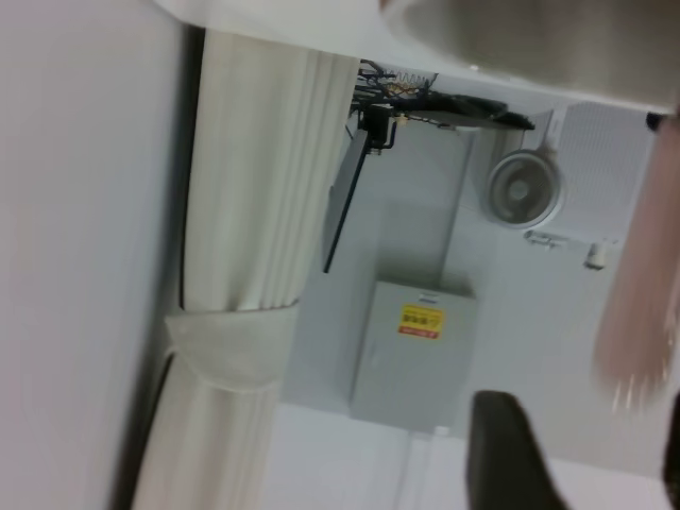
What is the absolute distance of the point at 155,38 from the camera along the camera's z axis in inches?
23.73

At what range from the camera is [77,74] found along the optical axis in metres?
0.468

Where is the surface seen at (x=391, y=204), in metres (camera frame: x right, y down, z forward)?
(0.315, -0.308, 3.557)

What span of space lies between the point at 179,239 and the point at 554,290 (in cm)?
305.8

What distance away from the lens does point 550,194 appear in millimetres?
2851

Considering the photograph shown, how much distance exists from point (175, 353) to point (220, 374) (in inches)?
2.58

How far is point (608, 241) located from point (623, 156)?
392 millimetres

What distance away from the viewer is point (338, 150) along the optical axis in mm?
824

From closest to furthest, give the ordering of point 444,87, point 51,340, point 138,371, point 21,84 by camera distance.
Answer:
point 21,84
point 51,340
point 138,371
point 444,87

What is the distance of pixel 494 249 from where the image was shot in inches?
139.08

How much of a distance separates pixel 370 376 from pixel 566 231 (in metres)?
1.372

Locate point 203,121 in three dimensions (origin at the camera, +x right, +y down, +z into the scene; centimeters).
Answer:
(-14.6, -15.5, 72.2)

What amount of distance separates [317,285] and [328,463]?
1.078 metres

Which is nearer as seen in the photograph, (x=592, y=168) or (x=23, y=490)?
(x=23, y=490)

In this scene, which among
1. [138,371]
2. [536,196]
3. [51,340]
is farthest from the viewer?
[536,196]

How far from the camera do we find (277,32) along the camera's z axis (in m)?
0.618

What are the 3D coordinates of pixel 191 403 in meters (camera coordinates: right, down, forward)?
(-0.181, 0.182, 0.825)

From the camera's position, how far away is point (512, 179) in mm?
2962

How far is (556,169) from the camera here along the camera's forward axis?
2.823 meters

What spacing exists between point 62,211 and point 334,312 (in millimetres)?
3223

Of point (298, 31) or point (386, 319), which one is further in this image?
point (386, 319)

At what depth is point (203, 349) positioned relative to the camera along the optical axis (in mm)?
816

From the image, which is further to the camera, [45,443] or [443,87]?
[443,87]
